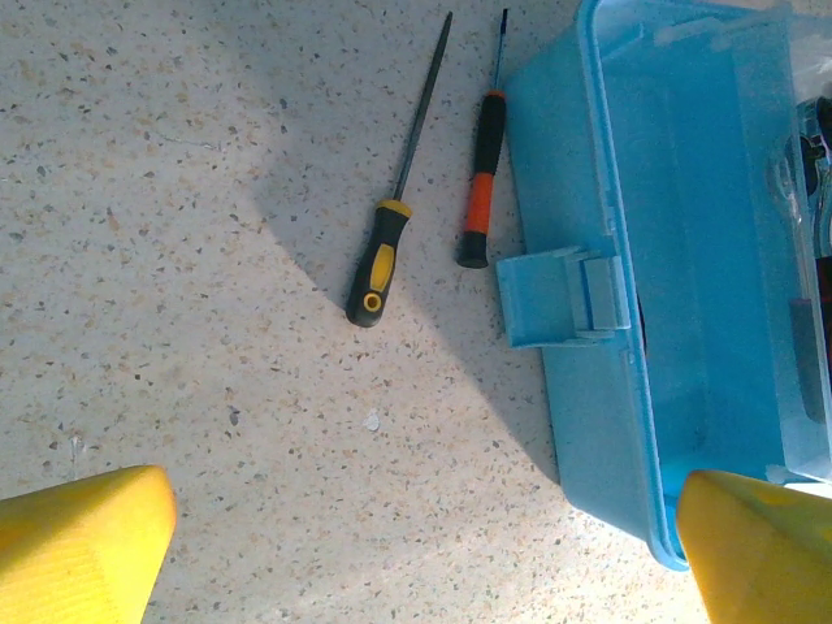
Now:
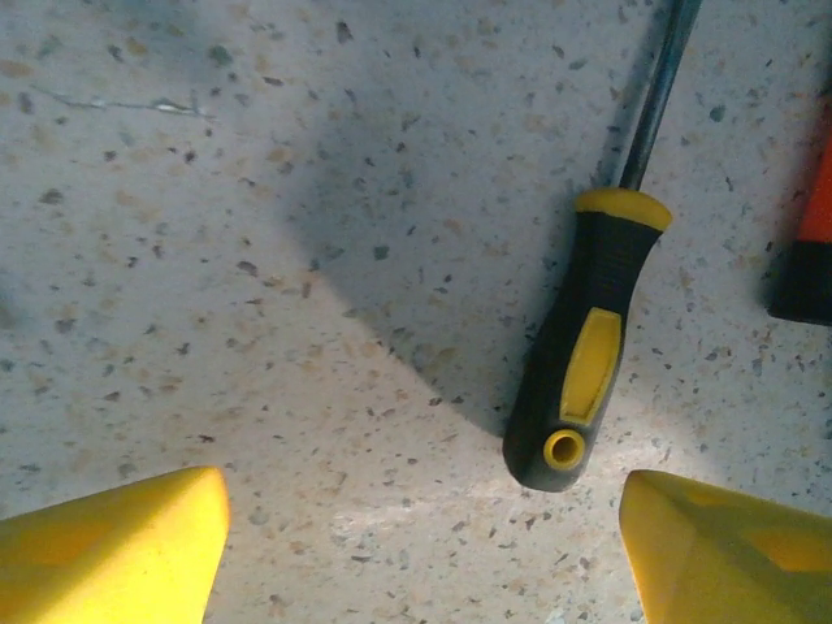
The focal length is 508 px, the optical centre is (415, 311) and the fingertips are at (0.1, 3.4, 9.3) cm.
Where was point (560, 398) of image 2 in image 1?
[370, 278]
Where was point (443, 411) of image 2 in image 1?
[318, 294]
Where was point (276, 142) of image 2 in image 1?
[252, 166]
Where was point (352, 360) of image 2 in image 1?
[277, 265]
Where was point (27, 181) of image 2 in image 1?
[140, 166]
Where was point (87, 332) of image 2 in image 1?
[154, 236]
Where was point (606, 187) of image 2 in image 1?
[386, 199]
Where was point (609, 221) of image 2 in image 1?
[388, 211]
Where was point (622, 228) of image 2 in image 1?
[393, 214]
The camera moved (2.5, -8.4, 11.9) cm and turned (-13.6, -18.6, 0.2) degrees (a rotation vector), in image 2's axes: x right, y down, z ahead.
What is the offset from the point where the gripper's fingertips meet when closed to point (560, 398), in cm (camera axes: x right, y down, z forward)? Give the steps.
Match in image 1: (370, 278)
Lens distortion: small
Corrected for the turn = (370, 278) rotated by (13.6, 18.6, -0.2) degrees = (540, 149)
Parallax in y = 149 − 398 = -249 px
Pixels from centre = 149 − 311 = -162 px
Depth = (focal length × move down − pixels from centre × move ahead) / parallax = (508 × (-8.4) − (-162) × 11.9) / (-249) = (-4267.2 − (-1927.8)) / (-249) = -2339.4 / (-249) = 9.4 cm
Right of the camera = (x − centre x) × depth / focal length = (560 − 415) × 9.4 / 508 = 2.7 cm
Down from the camera = (y − centre y) × depth / focal length = (398 − 311) × 9.4 / 508 = 1.6 cm
Offset = (right, down, depth) − fingertips = (2.7, 1.6, 9.4) − (0.1, 3.4, 9.3) = (2.6, -1.8, 0.1) cm
Would closing now pinch that exact spot? maybe
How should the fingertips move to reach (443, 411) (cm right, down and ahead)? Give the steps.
Match in image 1: (318, 294)
Lens distortion: small
Corrected for the turn = (318, 294) rotated by (13.6, 18.6, -0.2) degrees = (485, 170)
Parallax in y = 170 − 411 = -241 px
Pixels from centre = 170 − 311 = -141 px
Depth = (focal length × move down − pixels from centre × move ahead) / parallax = (508 × (-8.4) − (-141) × 11.9) / (-241) = (-4267.2 − (-1677.9)) / (-241) = -2589.3 / (-241) = 10.7 cm
Right of the camera = (x − centre x) × depth / focal length = (443 − 415) × 10.7 / 508 = 0.6 cm
Down from the camera = (y − centre y) × depth / focal length = (411 − 311) × 10.7 / 508 = 2.1 cm
Offset = (right, down, depth) − fingertips = (0.6, 2.1, 10.7) − (0.1, 3.4, 9.3) = (0.5, -1.3, 1.4) cm
Would closing now pinch that exact spot? no
